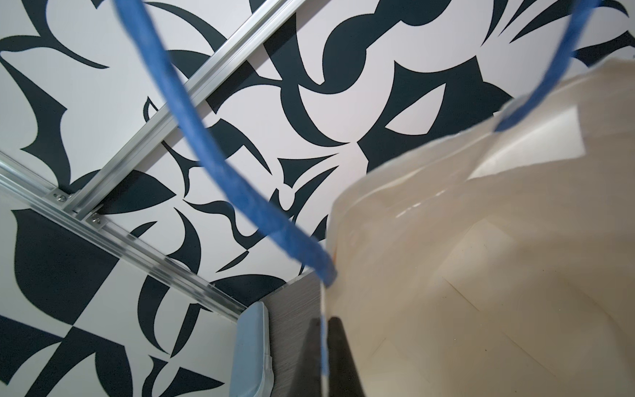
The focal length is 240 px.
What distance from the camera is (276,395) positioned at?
42.2 cm

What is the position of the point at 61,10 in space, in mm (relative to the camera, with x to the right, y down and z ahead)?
(-312, -214, 297)

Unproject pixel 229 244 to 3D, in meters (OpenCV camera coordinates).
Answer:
(-0.184, 0.090, 0.514)

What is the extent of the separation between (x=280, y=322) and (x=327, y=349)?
0.494 meters

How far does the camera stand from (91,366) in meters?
0.366

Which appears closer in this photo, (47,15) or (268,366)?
(47,15)

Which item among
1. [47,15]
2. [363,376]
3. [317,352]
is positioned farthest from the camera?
[47,15]

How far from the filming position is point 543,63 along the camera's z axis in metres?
0.391

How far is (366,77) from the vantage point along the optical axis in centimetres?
37.9

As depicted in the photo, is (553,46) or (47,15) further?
(553,46)

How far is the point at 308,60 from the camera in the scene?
0.357 metres

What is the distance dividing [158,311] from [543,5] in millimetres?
803

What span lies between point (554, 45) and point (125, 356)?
0.838m

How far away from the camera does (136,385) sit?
40.1 centimetres

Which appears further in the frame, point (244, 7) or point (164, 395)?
point (164, 395)

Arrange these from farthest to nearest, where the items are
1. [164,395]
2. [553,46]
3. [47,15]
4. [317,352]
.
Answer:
[164,395], [553,46], [47,15], [317,352]

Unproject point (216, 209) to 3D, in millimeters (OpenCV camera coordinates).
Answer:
(-192, 19, 466)

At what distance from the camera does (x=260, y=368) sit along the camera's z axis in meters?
0.436

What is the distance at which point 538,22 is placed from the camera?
36.1 centimetres

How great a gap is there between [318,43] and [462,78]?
241 mm

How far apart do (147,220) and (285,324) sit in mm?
329

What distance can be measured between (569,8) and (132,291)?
83.8 cm

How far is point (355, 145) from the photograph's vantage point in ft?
1.431
